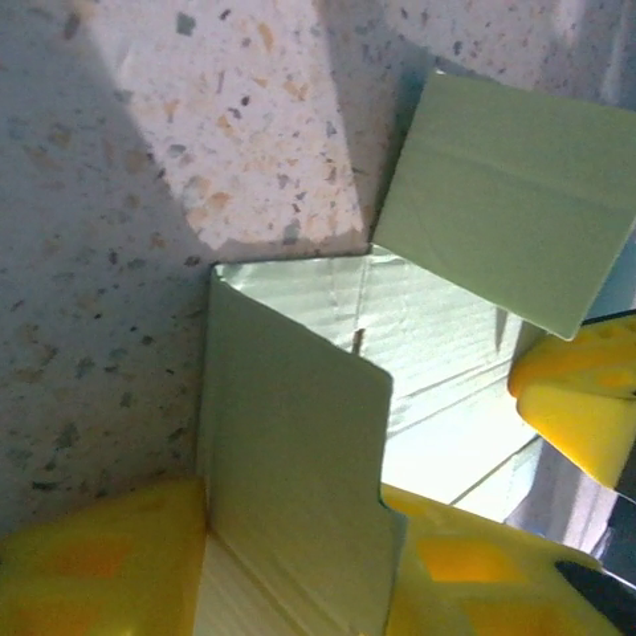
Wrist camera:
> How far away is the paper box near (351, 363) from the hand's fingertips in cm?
About 4.3 cm.
